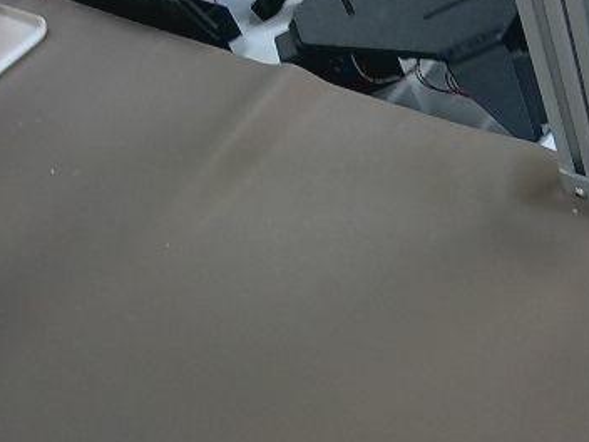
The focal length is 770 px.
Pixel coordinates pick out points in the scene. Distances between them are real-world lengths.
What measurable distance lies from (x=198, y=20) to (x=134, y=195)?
0.795ft

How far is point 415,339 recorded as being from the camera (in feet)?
1.644

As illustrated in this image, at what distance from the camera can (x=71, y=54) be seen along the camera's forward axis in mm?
994

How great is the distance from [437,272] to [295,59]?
1.051ft

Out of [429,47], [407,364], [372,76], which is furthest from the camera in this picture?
[372,76]

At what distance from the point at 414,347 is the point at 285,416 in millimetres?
93

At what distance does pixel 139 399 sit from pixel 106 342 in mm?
72

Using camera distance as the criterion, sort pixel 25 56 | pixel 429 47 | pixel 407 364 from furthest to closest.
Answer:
pixel 25 56 → pixel 429 47 → pixel 407 364

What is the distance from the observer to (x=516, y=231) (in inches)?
20.45

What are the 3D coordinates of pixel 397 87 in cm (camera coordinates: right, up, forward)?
(10.4, 13.5, 77.3)

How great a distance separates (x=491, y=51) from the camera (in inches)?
25.08

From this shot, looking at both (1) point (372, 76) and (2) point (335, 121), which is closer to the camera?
(2) point (335, 121)

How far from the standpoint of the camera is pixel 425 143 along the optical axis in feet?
2.010

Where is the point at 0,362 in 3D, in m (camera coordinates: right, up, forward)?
(-0.237, -0.113, 0.659)

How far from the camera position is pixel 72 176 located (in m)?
0.801

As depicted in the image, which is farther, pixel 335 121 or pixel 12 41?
pixel 12 41

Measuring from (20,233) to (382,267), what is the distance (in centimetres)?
39.3

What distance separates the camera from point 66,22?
3.513 ft

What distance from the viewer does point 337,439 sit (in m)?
0.481

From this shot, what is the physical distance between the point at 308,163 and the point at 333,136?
3.4 centimetres

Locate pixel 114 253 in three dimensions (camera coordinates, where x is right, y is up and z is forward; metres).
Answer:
(-0.156, -0.027, 0.690)

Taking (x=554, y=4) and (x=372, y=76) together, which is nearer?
(x=554, y=4)

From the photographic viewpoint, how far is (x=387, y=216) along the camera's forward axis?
0.580 m
